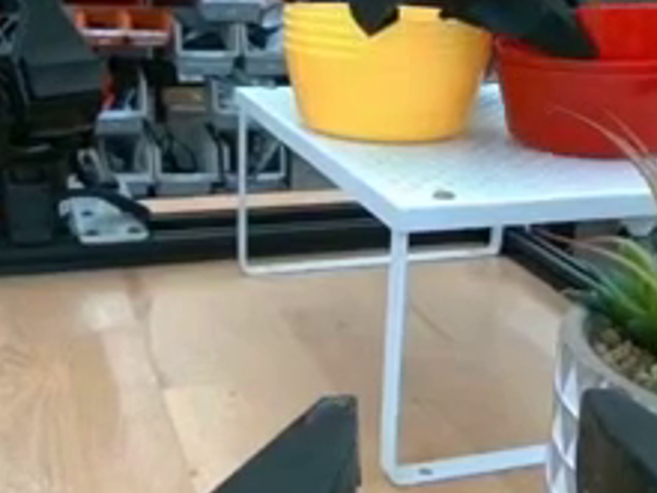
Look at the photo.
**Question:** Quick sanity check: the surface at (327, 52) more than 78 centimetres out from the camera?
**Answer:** Nope

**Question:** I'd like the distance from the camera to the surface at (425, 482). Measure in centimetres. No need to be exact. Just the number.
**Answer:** 45

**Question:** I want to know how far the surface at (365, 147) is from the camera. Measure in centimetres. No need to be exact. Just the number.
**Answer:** 51

